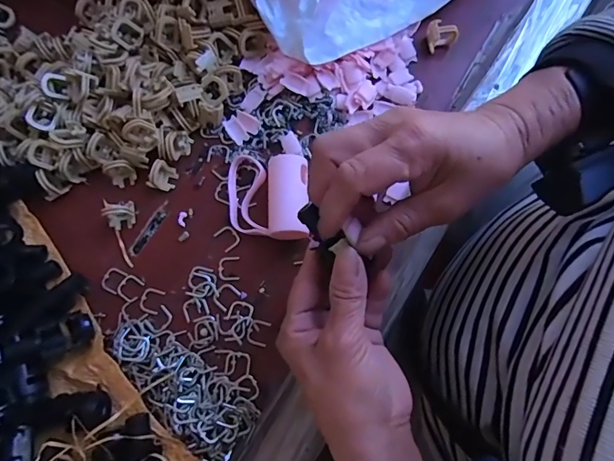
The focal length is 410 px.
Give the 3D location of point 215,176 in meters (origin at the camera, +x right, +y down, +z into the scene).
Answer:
(-0.077, -0.046, 0.344)

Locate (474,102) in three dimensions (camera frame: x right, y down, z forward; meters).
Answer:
(0.137, -0.105, 0.335)

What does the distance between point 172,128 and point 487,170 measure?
24.9 cm

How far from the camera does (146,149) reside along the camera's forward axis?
1.073ft

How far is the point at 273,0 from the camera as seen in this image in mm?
331

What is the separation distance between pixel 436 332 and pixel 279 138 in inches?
8.23

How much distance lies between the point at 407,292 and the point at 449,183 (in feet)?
0.418

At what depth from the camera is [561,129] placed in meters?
0.221

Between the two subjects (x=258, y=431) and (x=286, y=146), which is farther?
(x=286, y=146)

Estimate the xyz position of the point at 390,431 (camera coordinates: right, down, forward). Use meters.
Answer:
(0.044, 0.105, 0.214)

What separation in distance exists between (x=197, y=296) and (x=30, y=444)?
0.146 meters

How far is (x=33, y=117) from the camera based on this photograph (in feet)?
1.106

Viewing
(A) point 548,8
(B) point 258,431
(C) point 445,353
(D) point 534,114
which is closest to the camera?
(D) point 534,114

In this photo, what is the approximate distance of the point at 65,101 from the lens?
13.36 inches

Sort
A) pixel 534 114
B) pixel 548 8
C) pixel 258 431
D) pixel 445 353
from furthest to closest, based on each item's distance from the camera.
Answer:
pixel 548 8 → pixel 445 353 → pixel 258 431 → pixel 534 114

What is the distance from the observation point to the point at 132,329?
314 mm

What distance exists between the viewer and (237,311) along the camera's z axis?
31.7 centimetres

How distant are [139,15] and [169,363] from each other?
288 mm

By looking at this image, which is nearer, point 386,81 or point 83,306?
point 83,306

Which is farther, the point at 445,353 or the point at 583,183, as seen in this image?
the point at 445,353

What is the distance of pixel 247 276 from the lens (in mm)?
325

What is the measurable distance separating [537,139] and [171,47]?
0.291 m

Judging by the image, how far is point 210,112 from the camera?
13.35 inches
